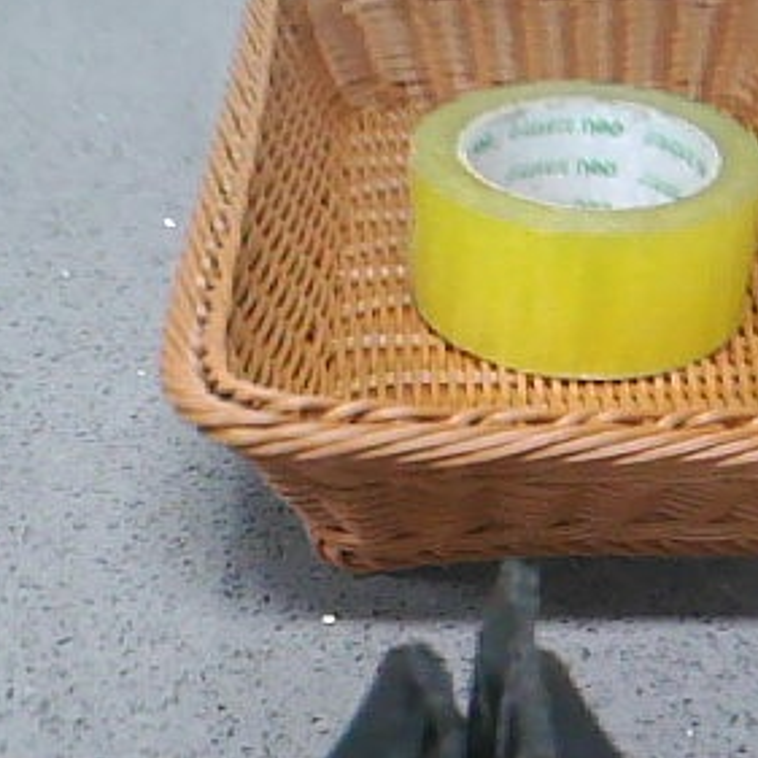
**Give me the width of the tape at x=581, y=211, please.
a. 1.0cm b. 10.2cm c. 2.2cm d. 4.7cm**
b.

